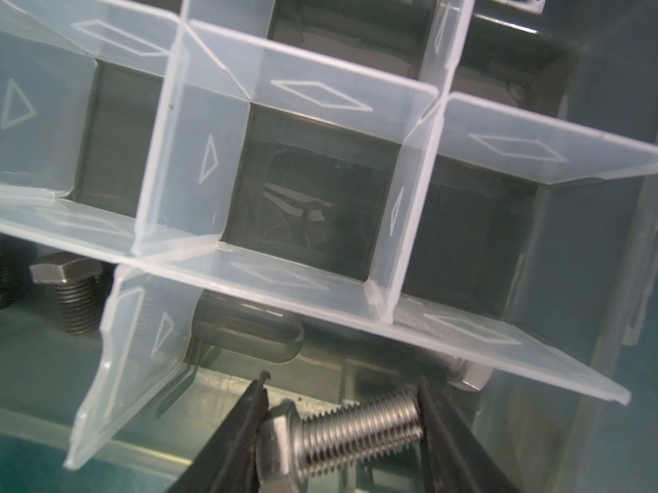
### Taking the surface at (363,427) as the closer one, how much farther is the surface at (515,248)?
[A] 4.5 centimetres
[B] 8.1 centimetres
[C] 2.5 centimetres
A

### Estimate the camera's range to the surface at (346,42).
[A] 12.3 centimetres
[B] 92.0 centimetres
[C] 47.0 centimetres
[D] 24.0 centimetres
A

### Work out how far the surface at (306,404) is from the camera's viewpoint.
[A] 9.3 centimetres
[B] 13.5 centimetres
B

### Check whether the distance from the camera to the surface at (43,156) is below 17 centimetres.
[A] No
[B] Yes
B

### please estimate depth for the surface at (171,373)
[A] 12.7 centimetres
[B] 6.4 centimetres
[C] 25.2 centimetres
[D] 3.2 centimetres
A

